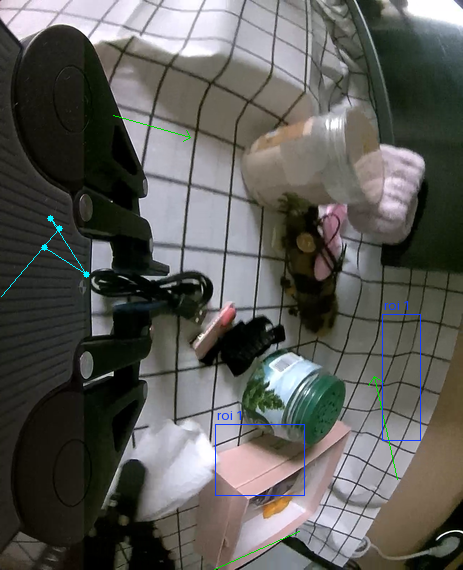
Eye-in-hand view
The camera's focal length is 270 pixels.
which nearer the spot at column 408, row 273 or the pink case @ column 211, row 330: pink case @ column 211, row 330
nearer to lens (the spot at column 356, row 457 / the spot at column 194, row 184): spot at column 194, row 184
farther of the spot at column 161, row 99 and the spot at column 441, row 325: spot at column 441, row 325
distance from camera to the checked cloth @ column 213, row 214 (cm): 20.4
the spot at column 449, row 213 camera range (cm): 16.9
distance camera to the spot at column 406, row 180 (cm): 16.6
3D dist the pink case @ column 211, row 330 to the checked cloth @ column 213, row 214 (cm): 9.1
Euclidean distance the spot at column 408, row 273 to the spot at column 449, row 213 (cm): 12.2
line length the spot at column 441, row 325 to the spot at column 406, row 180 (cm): 23.0
